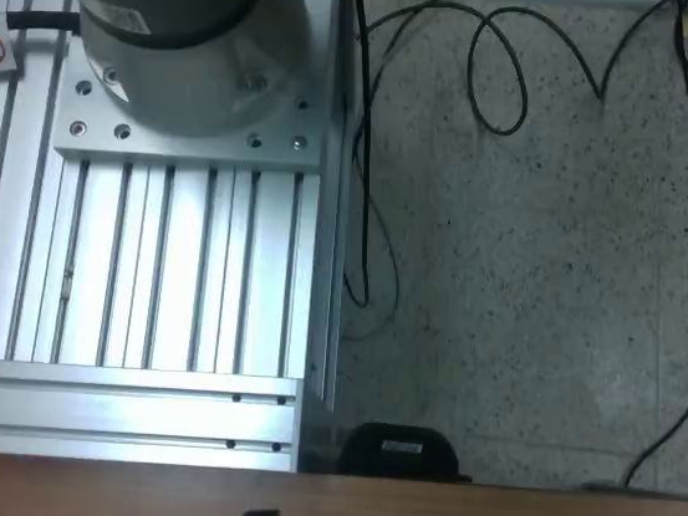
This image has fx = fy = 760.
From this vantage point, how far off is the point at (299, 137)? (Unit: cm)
approximately 51.5 centimetres
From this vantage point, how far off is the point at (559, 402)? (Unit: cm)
approximately 127.8 centimetres
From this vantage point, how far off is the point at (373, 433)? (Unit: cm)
approximately 85.8 centimetres
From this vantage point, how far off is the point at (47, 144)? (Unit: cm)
approximately 53.9 centimetres
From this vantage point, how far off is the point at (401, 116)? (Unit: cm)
approximately 140.0 centimetres
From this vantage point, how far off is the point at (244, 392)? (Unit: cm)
approximately 48.9 centimetres
